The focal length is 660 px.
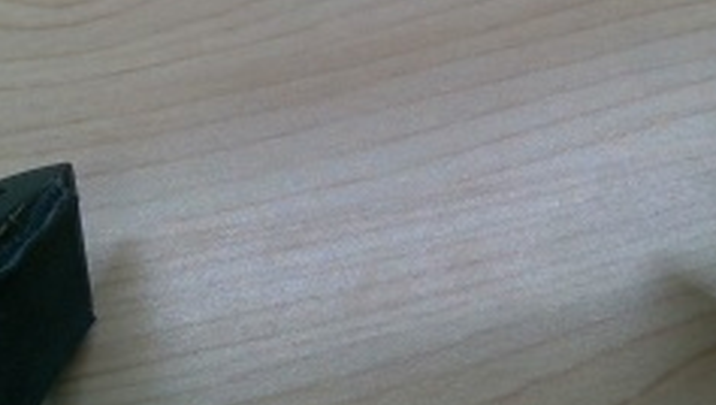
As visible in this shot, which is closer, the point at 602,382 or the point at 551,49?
the point at 602,382

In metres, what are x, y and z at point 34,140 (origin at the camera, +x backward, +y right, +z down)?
(-0.106, -0.053, -0.010)

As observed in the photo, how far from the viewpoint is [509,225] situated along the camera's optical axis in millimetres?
103

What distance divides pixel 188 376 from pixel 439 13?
0.243 ft

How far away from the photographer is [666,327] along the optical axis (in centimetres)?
9.7

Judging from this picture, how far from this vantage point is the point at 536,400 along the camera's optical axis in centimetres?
9.3

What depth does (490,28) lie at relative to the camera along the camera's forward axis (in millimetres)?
116

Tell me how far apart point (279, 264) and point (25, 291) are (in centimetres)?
3.8

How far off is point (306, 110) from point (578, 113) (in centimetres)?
4.6

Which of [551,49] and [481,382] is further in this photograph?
[551,49]

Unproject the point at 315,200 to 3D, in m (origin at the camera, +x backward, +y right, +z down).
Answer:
(-0.103, -0.007, 0.000)

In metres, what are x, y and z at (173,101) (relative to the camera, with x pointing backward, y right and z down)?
(-0.109, -0.031, -0.017)

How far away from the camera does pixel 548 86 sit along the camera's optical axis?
4.41 inches

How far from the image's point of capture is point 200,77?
0.111m

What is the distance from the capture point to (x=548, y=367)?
9.5cm

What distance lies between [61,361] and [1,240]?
20mm

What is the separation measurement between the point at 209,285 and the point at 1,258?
0.035 m

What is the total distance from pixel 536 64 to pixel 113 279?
0.078m

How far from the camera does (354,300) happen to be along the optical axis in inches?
3.85

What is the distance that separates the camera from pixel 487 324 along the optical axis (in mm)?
97
